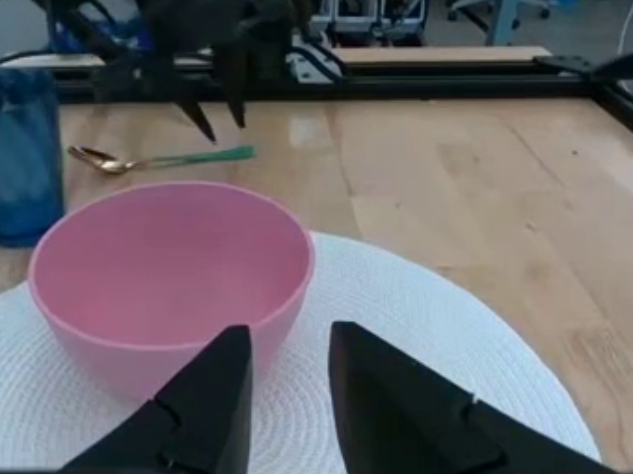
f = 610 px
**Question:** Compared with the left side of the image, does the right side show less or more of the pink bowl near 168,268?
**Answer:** Less

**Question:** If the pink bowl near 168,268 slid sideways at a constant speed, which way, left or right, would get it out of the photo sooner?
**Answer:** Left

